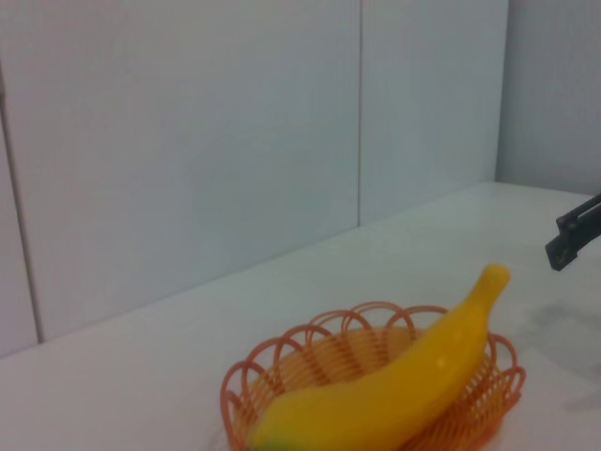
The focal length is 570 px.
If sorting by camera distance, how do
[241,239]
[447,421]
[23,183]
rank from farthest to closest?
[241,239] > [23,183] > [447,421]

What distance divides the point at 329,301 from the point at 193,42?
24.4 centimetres

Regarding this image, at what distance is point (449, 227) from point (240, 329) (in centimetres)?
34.7

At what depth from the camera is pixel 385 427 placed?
0.276 metres

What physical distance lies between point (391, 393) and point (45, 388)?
0.229 m

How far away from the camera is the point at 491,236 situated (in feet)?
2.168

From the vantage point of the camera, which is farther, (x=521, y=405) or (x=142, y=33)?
(x=142, y=33)

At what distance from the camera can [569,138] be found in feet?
2.855

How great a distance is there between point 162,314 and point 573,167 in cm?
68.3

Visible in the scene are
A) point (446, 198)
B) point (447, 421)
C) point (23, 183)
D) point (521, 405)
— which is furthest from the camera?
point (446, 198)

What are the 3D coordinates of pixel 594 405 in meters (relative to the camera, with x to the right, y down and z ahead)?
(0.180, 0.106, 0.345)

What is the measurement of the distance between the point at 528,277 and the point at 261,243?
0.257 meters

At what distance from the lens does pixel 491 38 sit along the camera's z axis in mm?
843

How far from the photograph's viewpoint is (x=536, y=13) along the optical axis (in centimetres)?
86.4

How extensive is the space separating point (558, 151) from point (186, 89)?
64.3cm

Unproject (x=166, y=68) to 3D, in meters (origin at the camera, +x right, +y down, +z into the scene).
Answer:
(-0.101, -0.127, 0.457)

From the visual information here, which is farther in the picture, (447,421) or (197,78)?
(197,78)

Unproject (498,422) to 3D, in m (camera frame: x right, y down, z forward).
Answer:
(0.096, 0.092, 0.272)

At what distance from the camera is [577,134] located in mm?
860

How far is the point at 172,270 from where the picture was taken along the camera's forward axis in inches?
19.88

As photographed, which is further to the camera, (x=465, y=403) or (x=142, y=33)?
(x=142, y=33)

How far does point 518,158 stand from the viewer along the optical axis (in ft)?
3.056

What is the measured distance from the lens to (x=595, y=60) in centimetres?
82.2
